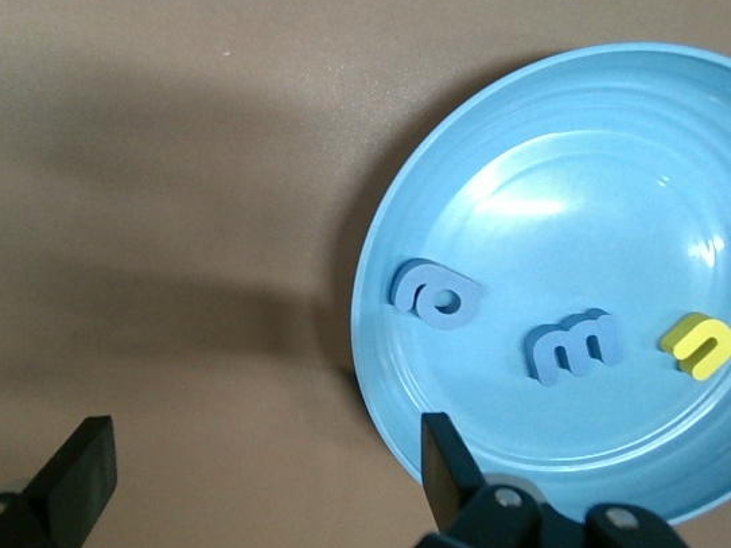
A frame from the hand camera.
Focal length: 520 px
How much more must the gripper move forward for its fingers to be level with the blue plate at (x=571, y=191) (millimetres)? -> The blue plate at (x=571, y=191) is 49 millimetres ahead.
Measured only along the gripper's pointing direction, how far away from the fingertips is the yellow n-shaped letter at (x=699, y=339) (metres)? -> Approximately 0.049 metres.
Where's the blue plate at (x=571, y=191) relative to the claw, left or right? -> Right, judging by the image.
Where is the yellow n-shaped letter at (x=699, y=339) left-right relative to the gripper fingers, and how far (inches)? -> Best guess: 6.9 inches to the right.
